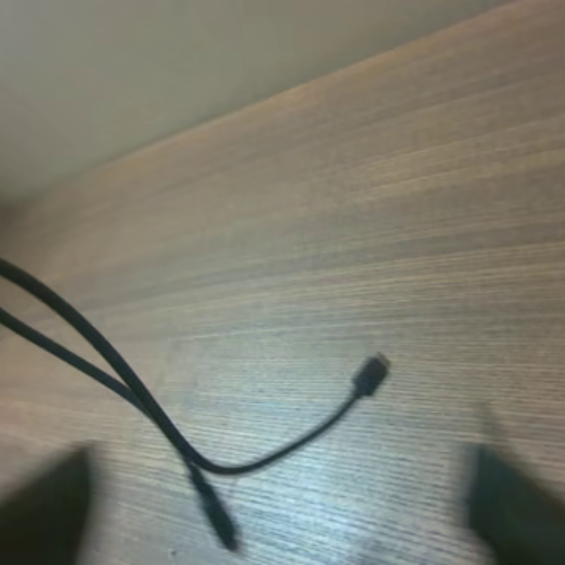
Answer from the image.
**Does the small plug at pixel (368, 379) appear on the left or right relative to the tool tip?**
Right.

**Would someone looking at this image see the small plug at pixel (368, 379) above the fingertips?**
Yes.

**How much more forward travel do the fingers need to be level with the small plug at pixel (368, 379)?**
Around 0.154m.

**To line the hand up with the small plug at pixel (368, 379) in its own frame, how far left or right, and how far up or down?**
Right: 0.042m / down: 0.089m.

